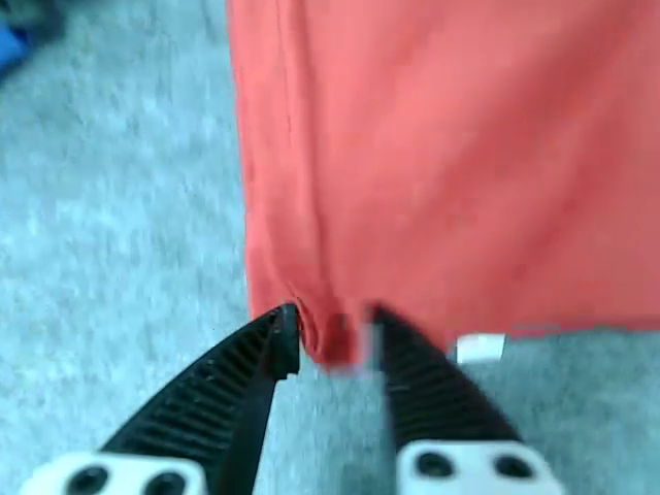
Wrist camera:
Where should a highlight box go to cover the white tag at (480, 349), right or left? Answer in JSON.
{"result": "right"}
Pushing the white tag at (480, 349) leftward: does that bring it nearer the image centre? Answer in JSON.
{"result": "yes"}
